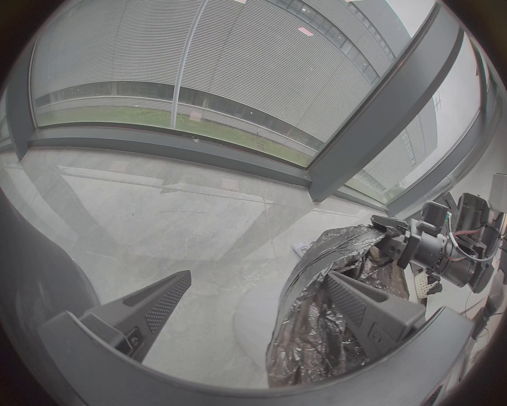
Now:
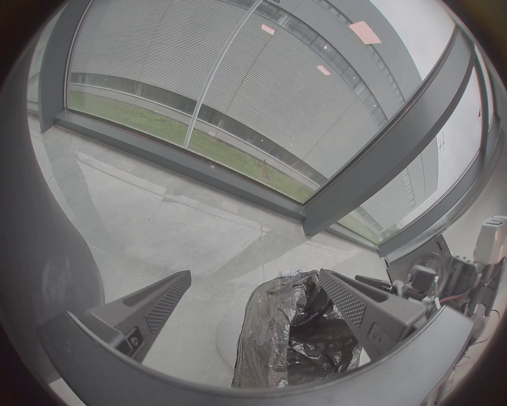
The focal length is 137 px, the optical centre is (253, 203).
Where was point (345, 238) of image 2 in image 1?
[353, 200]
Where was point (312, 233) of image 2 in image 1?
[320, 198]
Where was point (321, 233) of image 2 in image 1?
[329, 197]
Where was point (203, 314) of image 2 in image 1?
[212, 310]
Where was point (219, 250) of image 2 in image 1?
[219, 233]
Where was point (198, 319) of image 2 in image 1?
[207, 317]
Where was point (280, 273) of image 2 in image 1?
[293, 247]
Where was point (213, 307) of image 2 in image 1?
[223, 300]
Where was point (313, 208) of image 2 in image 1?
[318, 170]
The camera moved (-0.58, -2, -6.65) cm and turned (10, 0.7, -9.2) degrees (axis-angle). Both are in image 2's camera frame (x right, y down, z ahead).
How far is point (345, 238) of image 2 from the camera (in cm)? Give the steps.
Match in image 1: (353, 200)
Lens distortion: too large to triangulate
Depth by eye ≈ 88.4 cm
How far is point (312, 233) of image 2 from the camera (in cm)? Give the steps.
Match in image 1: (320, 198)
Lens distortion: small
Without the rotation = (320, 198) rotated by (-10, -0.7, 9.2) degrees = (317, 233)
Shift in x = 317 − 312 = 5 px, too small to triangulate
Depth by eye ≈ 65.0 cm
